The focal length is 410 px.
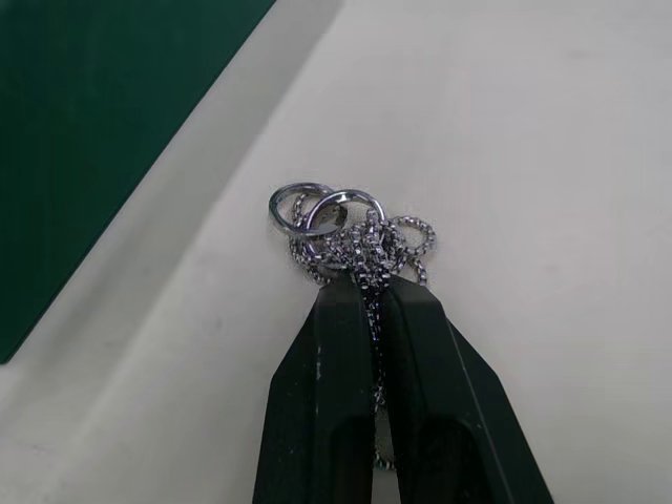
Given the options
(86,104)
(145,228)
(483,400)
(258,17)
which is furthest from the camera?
(258,17)

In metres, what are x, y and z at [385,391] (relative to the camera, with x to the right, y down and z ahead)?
(0.010, 0.029, 0.083)

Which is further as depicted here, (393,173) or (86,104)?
(393,173)

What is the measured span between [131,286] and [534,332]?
0.108m

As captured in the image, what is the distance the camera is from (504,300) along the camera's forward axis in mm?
109

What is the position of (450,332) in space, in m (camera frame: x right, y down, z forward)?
(0.020, 0.014, 0.071)

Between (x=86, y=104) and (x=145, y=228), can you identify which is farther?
(x=145, y=228)

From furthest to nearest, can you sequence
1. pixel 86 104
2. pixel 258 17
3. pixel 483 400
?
pixel 258 17 > pixel 86 104 > pixel 483 400

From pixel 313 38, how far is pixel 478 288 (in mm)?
118

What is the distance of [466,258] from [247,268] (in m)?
0.061

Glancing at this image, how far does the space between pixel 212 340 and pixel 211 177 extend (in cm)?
5.1

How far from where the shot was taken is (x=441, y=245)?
0.116m

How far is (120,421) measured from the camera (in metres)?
0.098

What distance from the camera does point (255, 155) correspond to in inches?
5.21

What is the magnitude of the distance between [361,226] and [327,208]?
0.012 meters

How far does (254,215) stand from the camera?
0.399 feet

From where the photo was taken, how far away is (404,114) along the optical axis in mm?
142

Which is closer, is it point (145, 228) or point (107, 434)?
point (107, 434)

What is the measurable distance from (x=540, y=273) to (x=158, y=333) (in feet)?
0.341

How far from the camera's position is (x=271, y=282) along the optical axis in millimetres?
112

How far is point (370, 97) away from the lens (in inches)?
5.83

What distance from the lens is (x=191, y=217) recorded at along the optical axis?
0.120 m

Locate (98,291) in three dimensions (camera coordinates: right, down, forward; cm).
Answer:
(-6.4, 1.1, 10.9)
